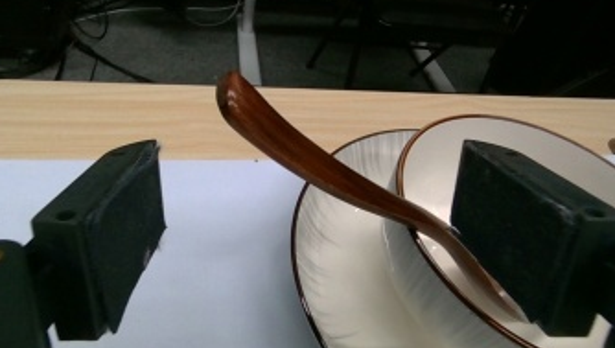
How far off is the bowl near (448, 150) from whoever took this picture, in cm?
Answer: 18.7 cm
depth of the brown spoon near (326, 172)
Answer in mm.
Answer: 108 mm
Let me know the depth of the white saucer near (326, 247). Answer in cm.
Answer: 19.9 cm
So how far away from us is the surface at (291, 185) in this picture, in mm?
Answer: 239 mm
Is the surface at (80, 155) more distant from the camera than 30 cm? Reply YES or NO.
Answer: NO
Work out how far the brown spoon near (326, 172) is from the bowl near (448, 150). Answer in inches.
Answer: 3.9 in
